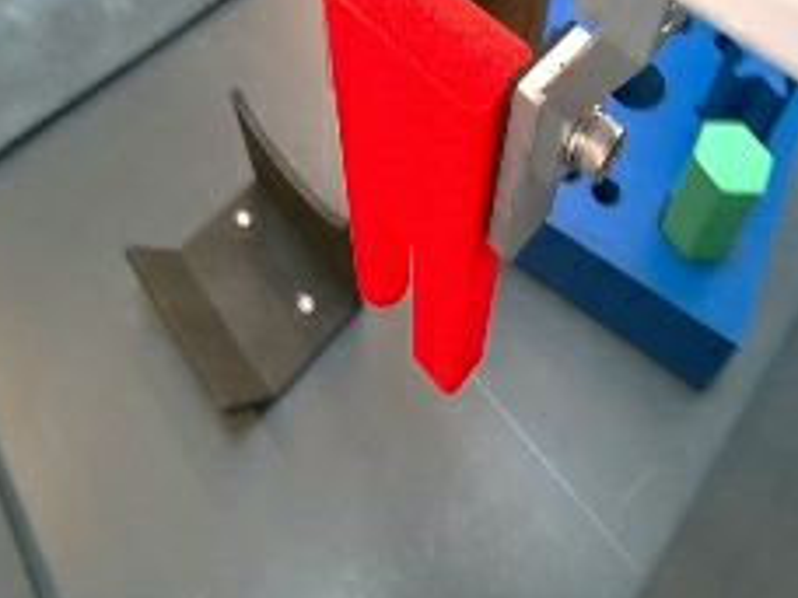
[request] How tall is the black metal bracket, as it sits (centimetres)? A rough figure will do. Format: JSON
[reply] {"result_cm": 6}
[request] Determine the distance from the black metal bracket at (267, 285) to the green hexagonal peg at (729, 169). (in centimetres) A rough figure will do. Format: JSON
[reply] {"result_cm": 29}
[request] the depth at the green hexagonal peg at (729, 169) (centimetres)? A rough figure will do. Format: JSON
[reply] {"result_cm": 29}
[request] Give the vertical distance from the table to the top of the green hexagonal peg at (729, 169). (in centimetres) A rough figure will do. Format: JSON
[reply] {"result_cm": 10}
